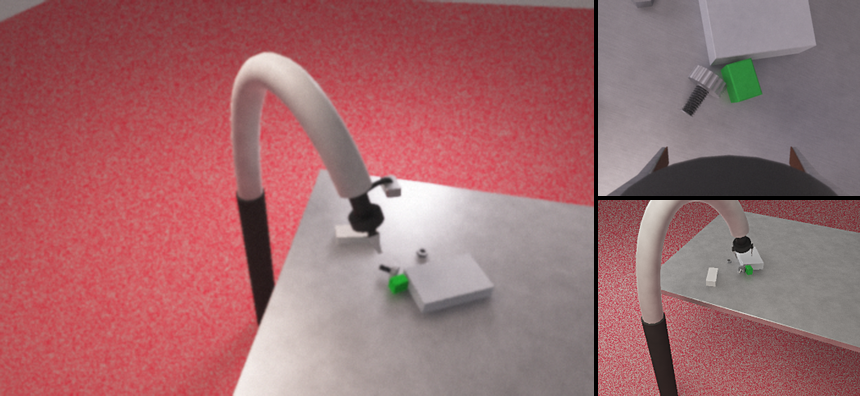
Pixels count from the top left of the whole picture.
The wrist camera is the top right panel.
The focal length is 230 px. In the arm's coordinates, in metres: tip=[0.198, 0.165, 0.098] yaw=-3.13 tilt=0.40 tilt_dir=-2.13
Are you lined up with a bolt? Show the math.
Bolt: at (703, 88)
Spot straight below the gripper: (703, 132)
Gap right in the image ≈ -0.004 m
Gap up in the image ≈ 0.045 m
Image right, in the arm's axes = (cos(yaw), sin(yaw)) = (cos(-3.13), sin(-3.13)) = (-1.000, -0.012)
Image up, in the arm's axes = (-sin(yaw), cos(yaw)) = (0.012, -1.000)
Move = gap right × image right + gap up × image up = -0.004 × (-1.000, -0.012) + 0.045 × (0.012, -1.000) = (0.005, -0.045) m
Goal = tip + move = (0.198, 0.165) + (0.005, -0.045) = (0.203, 0.120) m
Distance to move = √(0.005² + (-0.045)²) = 0.045 m
Lined up (within 0.02 m)? 0.045 ≥ 0.02, so no
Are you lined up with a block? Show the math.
Block: at (741, 80)
Spot straight below the gripper: (703, 132)
Gap right in the image ≈ 0.033 m
Gap up in the image ≈ 0.053 m
Image right, in the arm's axes = (cos(yaw), sin(yaw)) = (cos(-3.13), sin(-3.13)) = (-1.000, -0.012)
Image up, in the arm's axes = (-sin(yaw), cos(yaw)) = (0.012, -1.000)
Move = gap right × image right + gap up × image up = 0.033 × (-1.000, -0.012) + 0.053 × (0.012, -1.000) = (-0.032, -0.053) m
Goal = tip + move = (0.198, 0.165) + (-0.032, -0.053) = (0.166, 0.112) m
Distance to move = √((-0.032)² + (-0.053)²) = 0.062 m
Lined up (within 0.02 m)? 0.062 ≥ 0.02, so no
